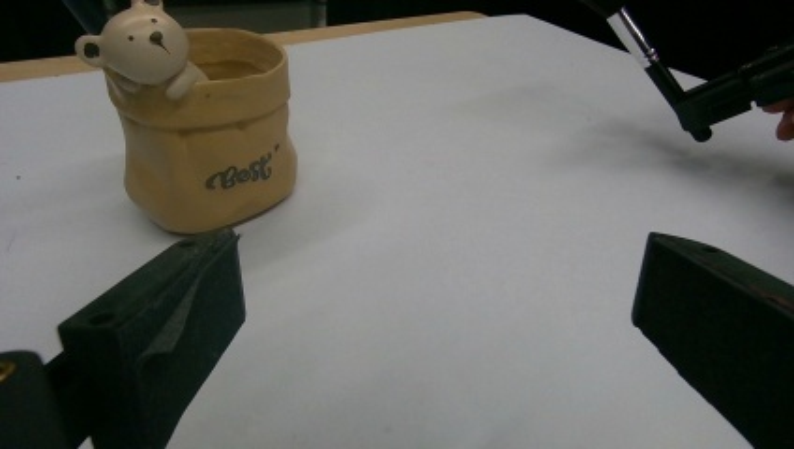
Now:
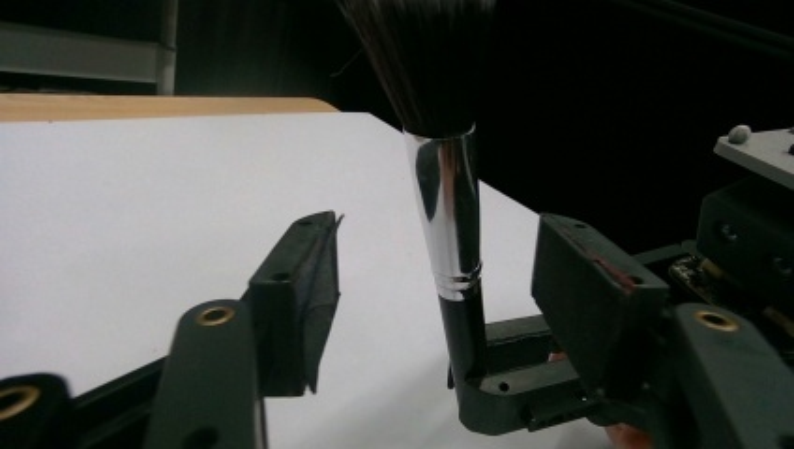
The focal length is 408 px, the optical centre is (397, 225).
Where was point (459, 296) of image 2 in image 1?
moved
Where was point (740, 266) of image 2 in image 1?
out of view
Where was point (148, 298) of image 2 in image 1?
[394, 144]
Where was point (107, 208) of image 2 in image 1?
[348, 93]
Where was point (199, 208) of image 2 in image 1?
[408, 92]
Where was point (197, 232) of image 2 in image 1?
[412, 107]
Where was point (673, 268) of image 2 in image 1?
moved
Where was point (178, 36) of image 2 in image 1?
out of view
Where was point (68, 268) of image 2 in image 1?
[340, 127]
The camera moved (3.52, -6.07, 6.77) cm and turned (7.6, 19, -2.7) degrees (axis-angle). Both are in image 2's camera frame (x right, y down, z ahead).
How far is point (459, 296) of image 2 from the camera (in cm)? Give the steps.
Match in image 1: it moved, so can't triangulate
Depth by eye ≈ 10.5 cm
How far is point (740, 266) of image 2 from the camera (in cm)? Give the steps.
Match in image 1: out of view, so can't triangulate
Depth by eye ≈ 14.4 cm
